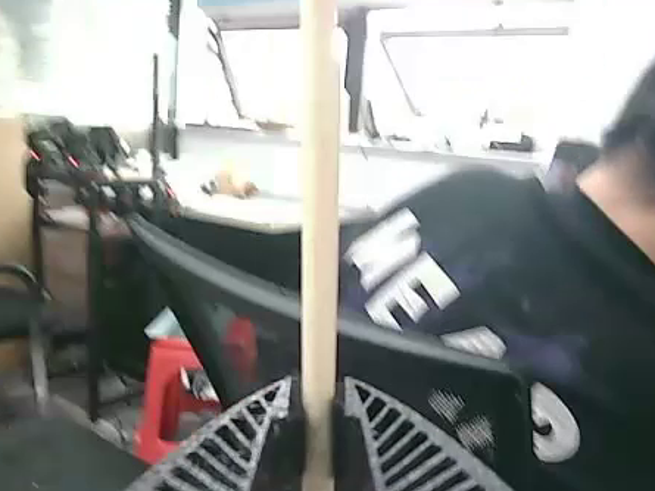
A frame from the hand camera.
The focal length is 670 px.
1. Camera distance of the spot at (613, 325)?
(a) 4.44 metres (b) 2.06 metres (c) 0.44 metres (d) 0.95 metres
c
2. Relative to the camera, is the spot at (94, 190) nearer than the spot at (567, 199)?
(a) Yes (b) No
b
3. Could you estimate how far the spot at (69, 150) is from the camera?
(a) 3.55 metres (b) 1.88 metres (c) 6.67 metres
b
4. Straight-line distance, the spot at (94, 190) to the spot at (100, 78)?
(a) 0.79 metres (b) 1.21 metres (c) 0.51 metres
b
